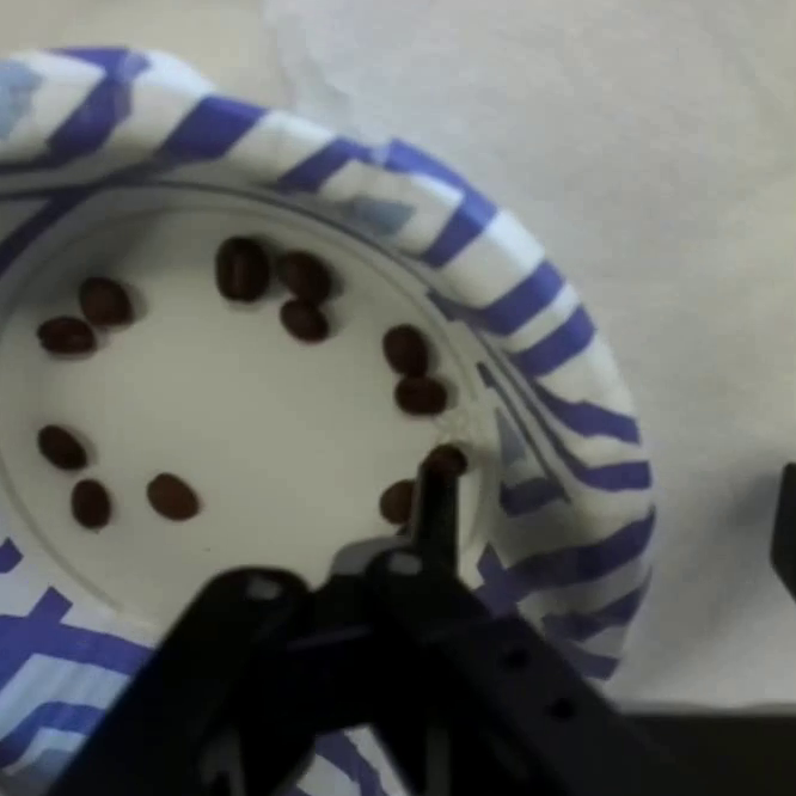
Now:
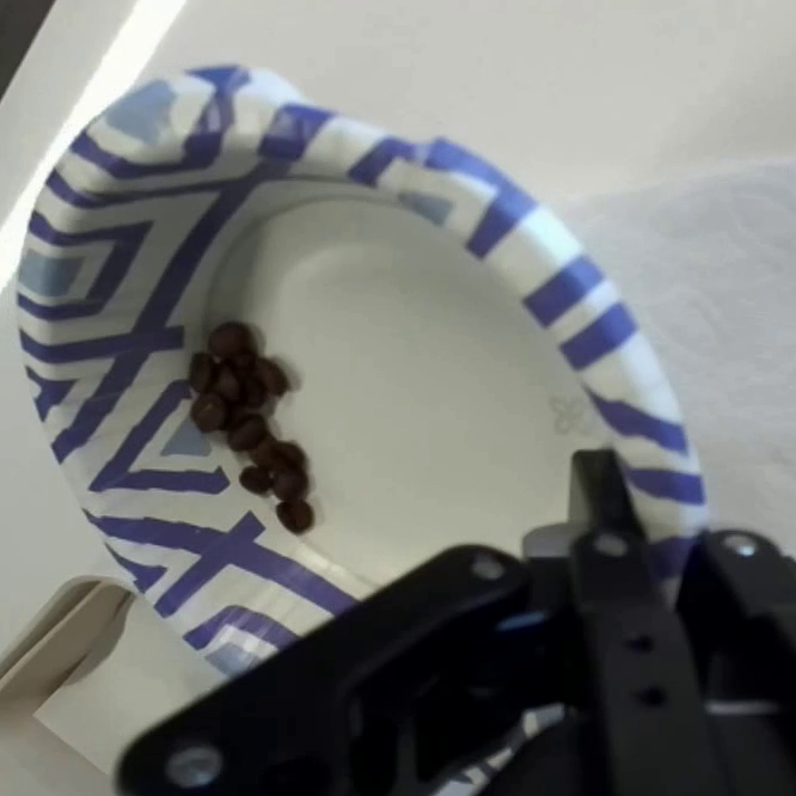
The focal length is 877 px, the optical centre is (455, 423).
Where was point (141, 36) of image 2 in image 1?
out of view
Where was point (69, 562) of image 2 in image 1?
out of view
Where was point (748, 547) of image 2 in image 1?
on the gripper
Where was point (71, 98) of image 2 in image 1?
out of view
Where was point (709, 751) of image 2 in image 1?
on the gripper
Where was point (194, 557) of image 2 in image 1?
moved
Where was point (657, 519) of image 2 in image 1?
on the gripper
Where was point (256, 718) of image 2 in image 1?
on the gripper
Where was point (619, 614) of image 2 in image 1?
on the gripper
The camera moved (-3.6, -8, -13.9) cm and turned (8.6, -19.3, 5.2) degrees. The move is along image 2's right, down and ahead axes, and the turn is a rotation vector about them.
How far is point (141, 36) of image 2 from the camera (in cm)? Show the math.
Same point in image 1: out of view, so can't triangulate
Depth by eye ≈ 26.9 cm
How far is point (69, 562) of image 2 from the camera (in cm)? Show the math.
Same point in image 1: out of view, so can't triangulate
Depth by eye ≈ 37.4 cm
